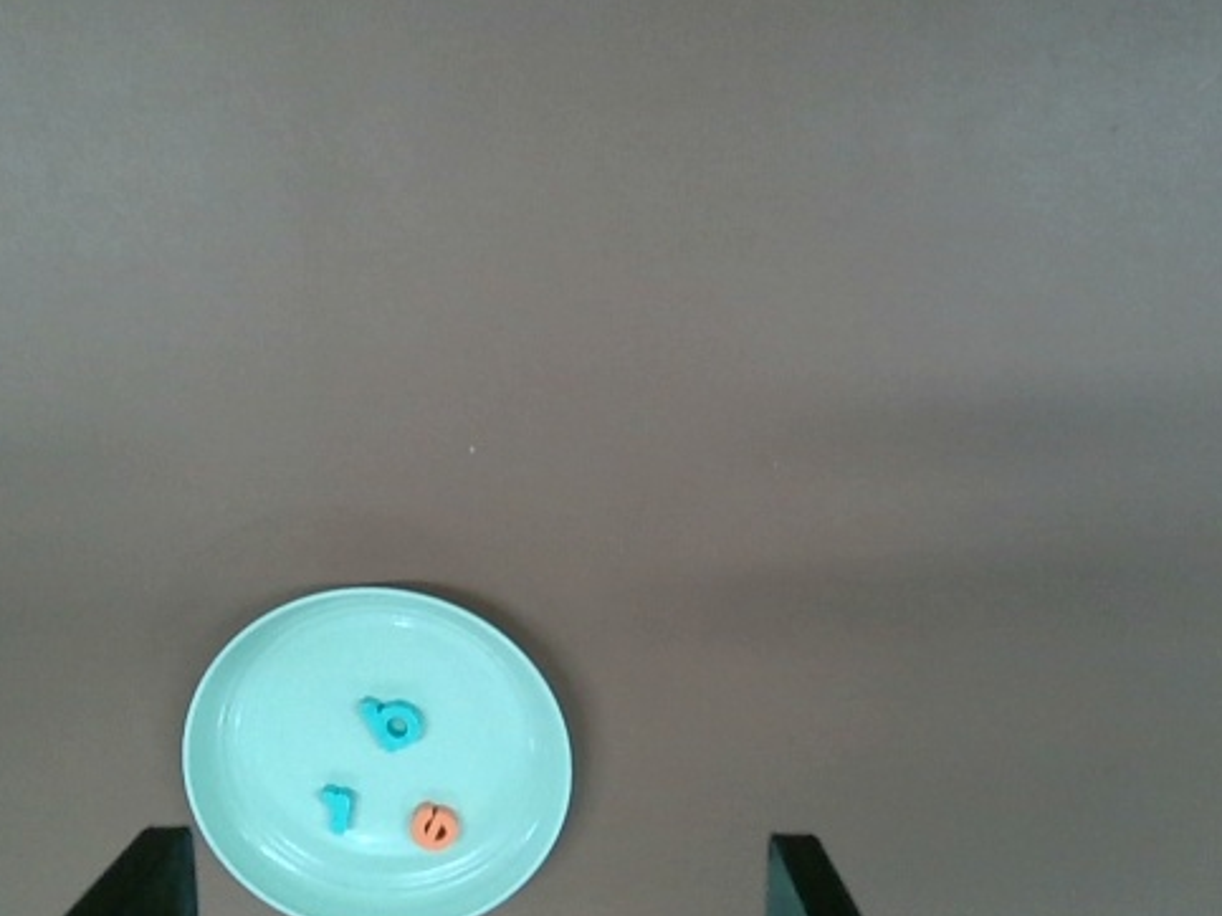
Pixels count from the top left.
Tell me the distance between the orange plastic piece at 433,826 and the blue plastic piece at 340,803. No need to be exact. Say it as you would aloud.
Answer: Two inches.
